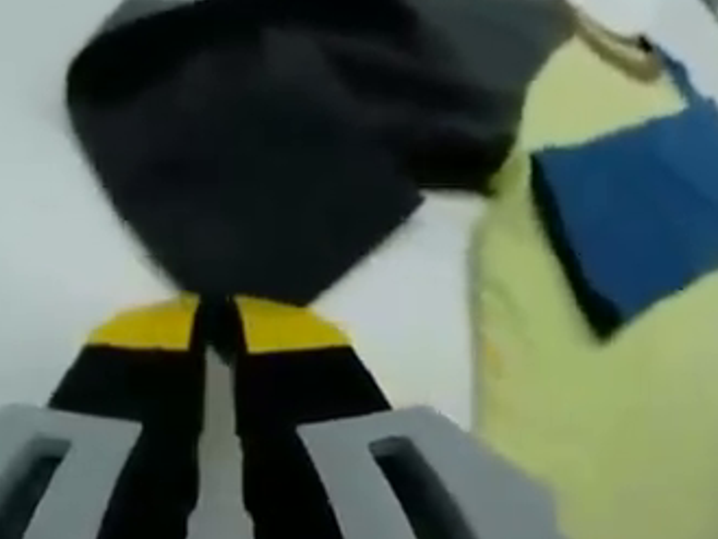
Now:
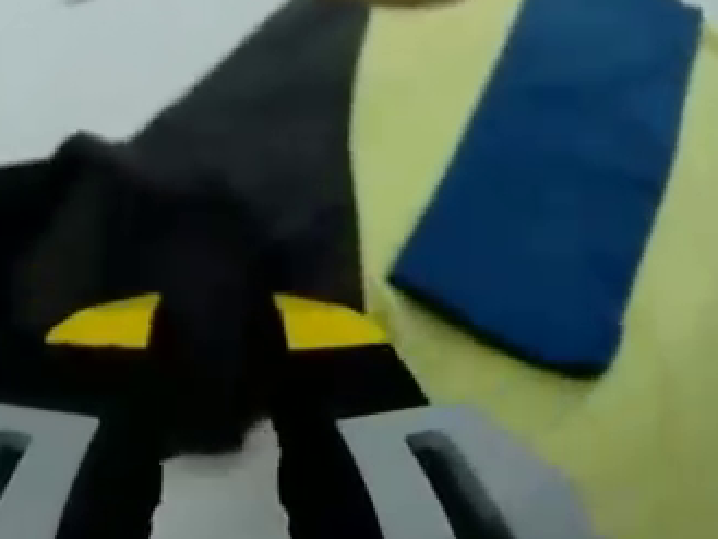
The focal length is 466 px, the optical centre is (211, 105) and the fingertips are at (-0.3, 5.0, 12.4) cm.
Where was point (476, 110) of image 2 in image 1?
[612, 134]
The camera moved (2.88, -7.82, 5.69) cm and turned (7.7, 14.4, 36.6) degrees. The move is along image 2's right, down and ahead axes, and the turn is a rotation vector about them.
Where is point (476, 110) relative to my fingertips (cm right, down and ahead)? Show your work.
Same point in image 1: (612, 134)
Lens distortion: too large to triangulate
Estimated depth: about 18.0 cm
Right of the camera: about 11.6 cm
Down from the camera: about 0.2 cm
Offset = (right, down, depth) - fingertips = (11.6, 0.2, 18.0) - (-0.3, 5.0, 12.4) = (11.9, -4.8, 5.6) cm
Would the fingertips close on that exact spot? no
